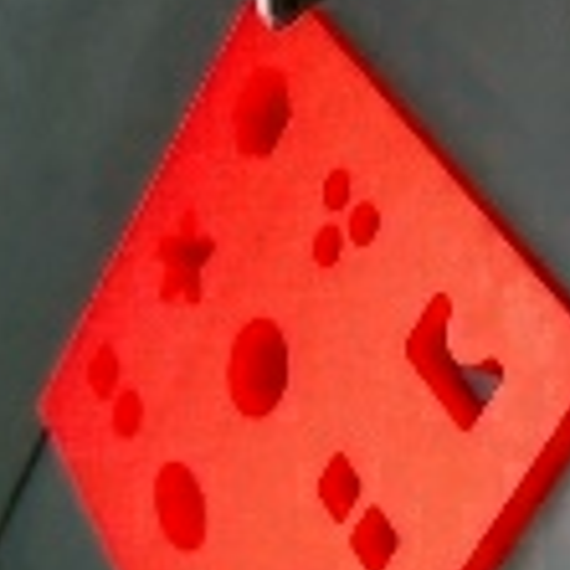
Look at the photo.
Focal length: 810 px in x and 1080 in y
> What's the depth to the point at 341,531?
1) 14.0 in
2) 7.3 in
1
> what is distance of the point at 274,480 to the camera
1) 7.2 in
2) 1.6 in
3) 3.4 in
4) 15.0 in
4
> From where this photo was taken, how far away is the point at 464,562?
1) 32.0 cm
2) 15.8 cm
1
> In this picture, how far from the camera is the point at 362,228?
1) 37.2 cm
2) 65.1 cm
1
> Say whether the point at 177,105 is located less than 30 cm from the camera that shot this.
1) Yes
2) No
2
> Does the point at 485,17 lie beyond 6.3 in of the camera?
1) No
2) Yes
2
